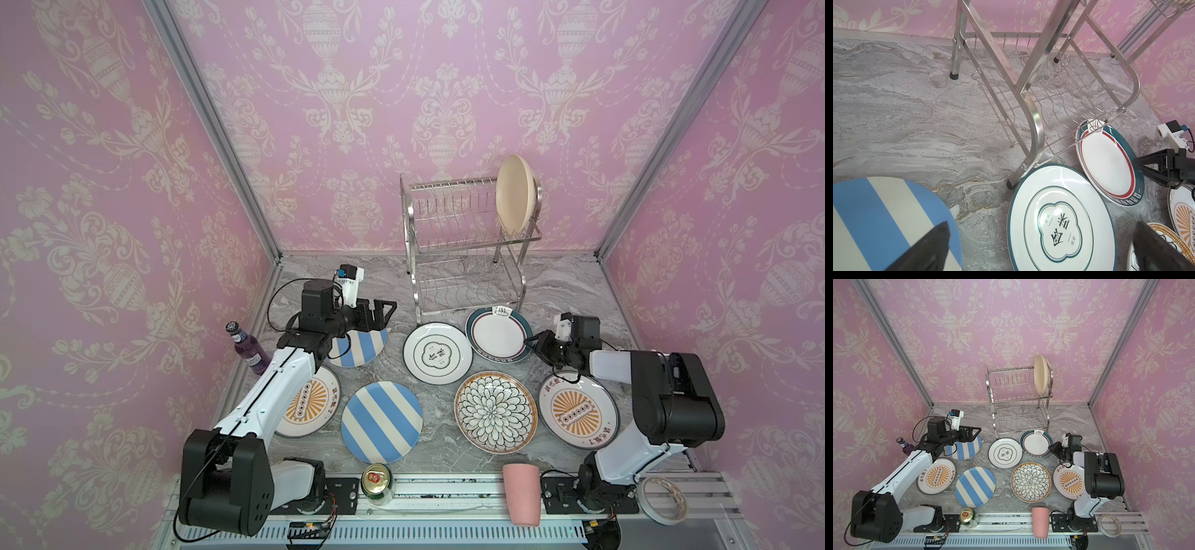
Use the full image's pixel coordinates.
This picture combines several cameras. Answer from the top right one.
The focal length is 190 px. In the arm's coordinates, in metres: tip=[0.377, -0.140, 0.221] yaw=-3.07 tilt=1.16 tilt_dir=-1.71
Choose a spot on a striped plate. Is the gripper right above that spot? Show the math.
Striped plate: pixel (845, 237)
Going straight down, the gripper lands at: (965, 261)
Offset right in the image: about -0.129 m
Offset up in the image: about 0.018 m
Image right, in the arm's axes = (cos(yaw), sin(yaw)) = (cos(-3.07), sin(-3.07)) = (-0.997, -0.072)
Image up, in the arm's axes = (-sin(yaw), cos(yaw)) = (0.072, -0.997)
Move = offset right * image right + offset up * image up = -0.129 * (-0.997, -0.072) + 0.018 * (0.072, -0.997) = (0.130, -0.009) m
Target = tip + move = (0.377, -0.140) + (0.130, -0.009) = (0.507, -0.149) m
Distance to move = sqrt(0.130^2 + (-0.009)^2) = 0.130 m
Lined up (within 0.02 m)? 0.130 >= 0.02, so no
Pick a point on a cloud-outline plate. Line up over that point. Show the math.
Cloud-outline plate: pixel (1061, 228)
Going straight down, the gripper lands at: (965, 261)
Offset right in the image: about 0.147 m
Offset up in the image: about 0.048 m
Image right, in the arm's axes = (cos(yaw), sin(yaw)) = (cos(-3.07), sin(-3.07)) = (-0.997, -0.072)
Image up, in the arm's axes = (-sin(yaw), cos(yaw)) = (0.072, -0.997)
Move = offset right * image right + offset up * image up = 0.147 * (-0.997, -0.072) + 0.048 * (0.072, -0.997) = (-0.143, -0.058) m
Target = tip + move = (0.377, -0.140) + (-0.143, -0.058) = (0.234, -0.198) m
Distance to move = sqrt((-0.143)^2 + (-0.058)^2) = 0.154 m
Lined up before the move (within 0.02 m)? 0.154 >= 0.02, so no
